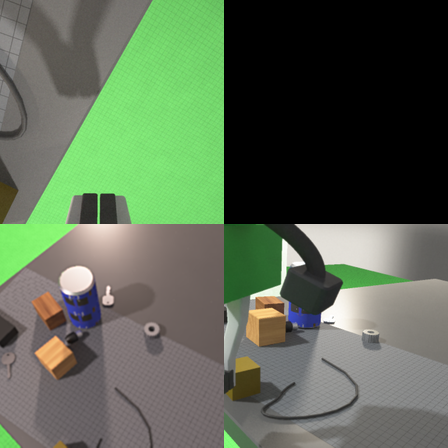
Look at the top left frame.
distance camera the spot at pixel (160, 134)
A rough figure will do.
roughly 40 inches
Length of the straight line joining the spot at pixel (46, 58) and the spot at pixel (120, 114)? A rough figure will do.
roughly 33 inches
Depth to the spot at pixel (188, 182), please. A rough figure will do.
roughly 43 inches
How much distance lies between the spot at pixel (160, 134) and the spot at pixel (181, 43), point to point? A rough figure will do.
roughly 14 inches
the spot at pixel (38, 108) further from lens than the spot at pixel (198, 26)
no
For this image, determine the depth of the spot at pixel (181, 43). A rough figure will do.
roughly 35 inches
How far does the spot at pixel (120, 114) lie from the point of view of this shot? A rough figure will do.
roughly 38 inches
